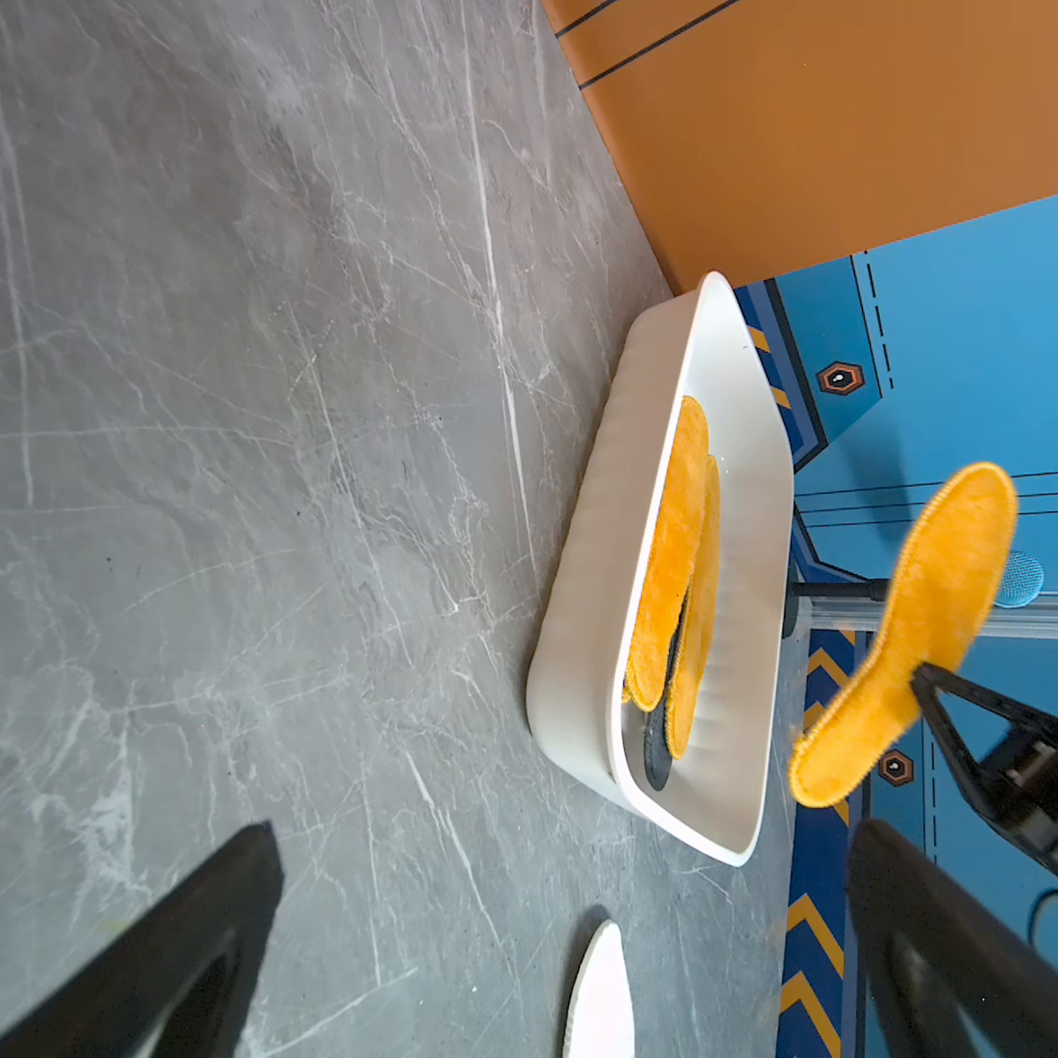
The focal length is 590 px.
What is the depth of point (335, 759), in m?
0.239
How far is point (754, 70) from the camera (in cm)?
41.2
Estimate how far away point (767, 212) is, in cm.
48.8
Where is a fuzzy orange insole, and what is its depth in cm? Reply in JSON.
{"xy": [954, 553], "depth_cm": 35.7}
